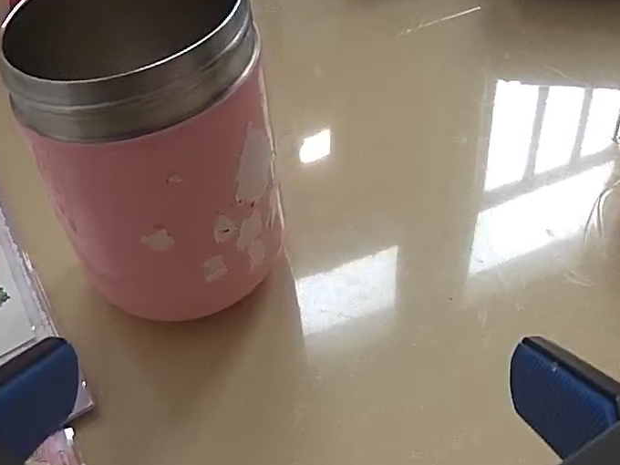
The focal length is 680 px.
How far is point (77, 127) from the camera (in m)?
0.178
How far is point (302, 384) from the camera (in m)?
0.231
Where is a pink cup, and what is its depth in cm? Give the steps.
Location: (195, 248)
Endpoints: (39, 168), (265, 106)
Apparent size = √((265 − 39)² + (168 − 106)²) = 234 px
True size ≈ 7.1 cm
Depth = focal length × true size ÷ apparent size = 680 × 7.1 ÷ 234 = 20.6 cm
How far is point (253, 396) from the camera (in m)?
0.229
